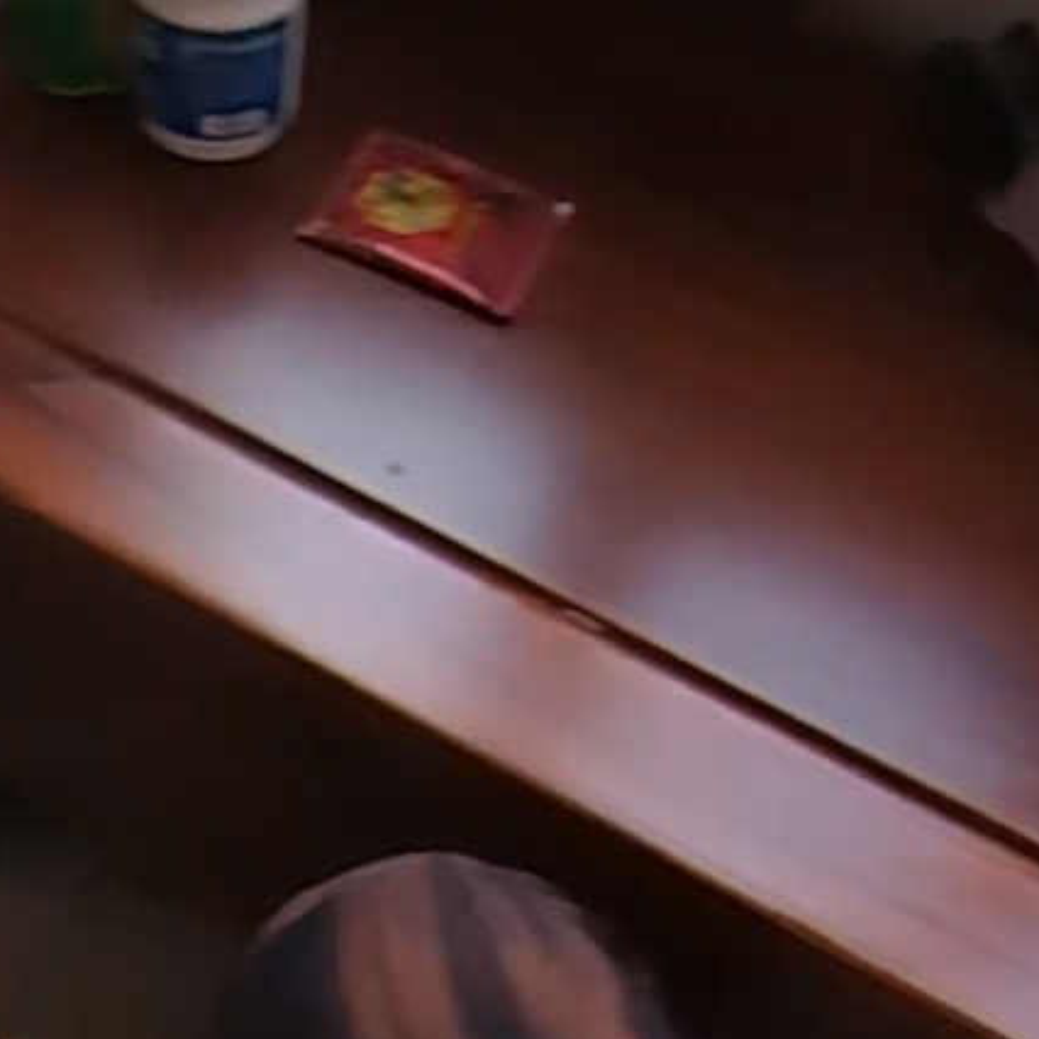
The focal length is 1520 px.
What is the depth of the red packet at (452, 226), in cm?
63.0
